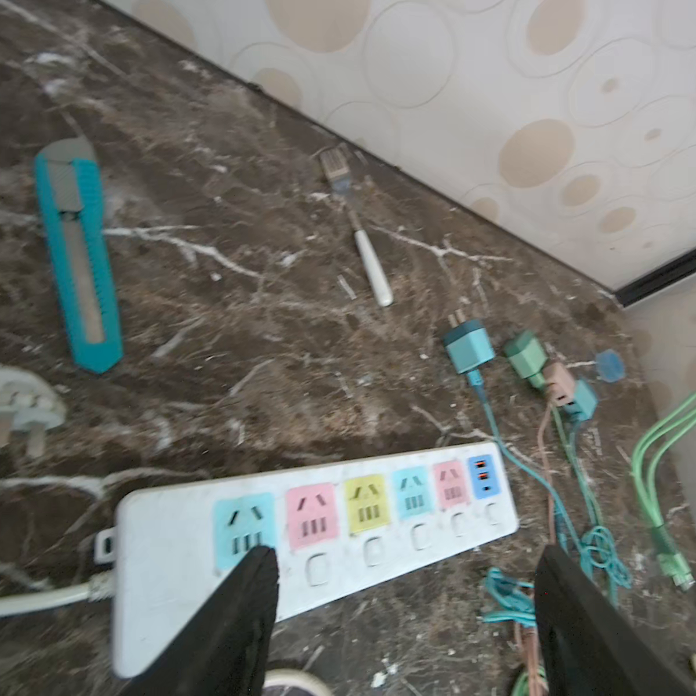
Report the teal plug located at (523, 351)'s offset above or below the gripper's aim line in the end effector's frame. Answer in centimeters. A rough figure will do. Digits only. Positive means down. 13
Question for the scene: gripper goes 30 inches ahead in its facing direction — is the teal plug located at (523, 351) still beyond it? no
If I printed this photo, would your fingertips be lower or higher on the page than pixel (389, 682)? higher
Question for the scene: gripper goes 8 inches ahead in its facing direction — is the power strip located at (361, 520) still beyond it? no
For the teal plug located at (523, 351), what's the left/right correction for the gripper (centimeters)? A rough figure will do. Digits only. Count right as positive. 15
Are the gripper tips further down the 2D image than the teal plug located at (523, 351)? yes
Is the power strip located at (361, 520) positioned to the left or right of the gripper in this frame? left
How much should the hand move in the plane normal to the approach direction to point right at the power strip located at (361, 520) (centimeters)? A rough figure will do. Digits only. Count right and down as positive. (-3, 13)
